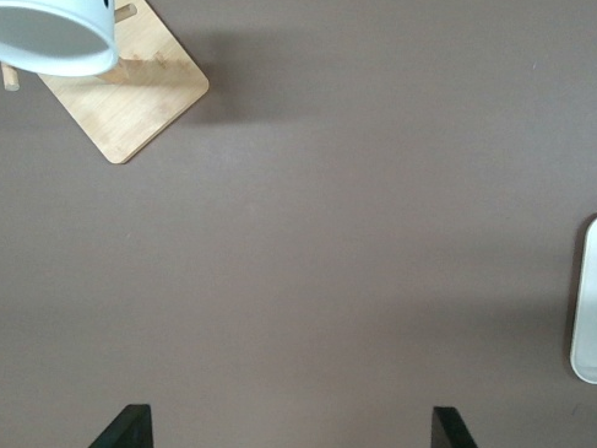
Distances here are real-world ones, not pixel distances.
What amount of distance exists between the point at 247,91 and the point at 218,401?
0.40 meters

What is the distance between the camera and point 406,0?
57.2 centimetres

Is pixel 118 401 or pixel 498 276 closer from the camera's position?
pixel 498 276

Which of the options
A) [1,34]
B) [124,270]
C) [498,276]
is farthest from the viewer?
[124,270]

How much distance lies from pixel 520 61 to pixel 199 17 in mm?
390

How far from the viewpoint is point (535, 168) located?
572 mm

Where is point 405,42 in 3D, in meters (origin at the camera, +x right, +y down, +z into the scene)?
(0.128, -0.217, 0.575)

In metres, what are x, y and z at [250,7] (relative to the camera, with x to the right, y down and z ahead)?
(-0.057, -0.258, 0.588)

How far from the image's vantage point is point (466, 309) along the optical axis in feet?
1.94

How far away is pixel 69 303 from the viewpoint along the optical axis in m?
0.63

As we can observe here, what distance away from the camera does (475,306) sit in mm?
589

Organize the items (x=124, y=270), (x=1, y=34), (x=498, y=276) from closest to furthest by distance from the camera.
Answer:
(x=1, y=34), (x=498, y=276), (x=124, y=270)

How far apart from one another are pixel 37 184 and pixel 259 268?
30.4 centimetres

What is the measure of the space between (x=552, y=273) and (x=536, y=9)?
0.32m

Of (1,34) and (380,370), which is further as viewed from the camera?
(380,370)

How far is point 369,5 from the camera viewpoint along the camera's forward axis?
1.889 feet

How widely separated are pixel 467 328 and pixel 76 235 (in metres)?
0.52

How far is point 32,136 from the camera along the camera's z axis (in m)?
0.62

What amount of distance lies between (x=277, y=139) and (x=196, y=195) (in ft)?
0.41

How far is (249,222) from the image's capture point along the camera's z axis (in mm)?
605

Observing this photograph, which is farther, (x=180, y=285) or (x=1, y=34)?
(x=180, y=285)

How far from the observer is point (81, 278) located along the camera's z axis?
2.062 feet

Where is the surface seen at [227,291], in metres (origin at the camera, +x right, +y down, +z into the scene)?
(-0.091, 0.087, 0.614)
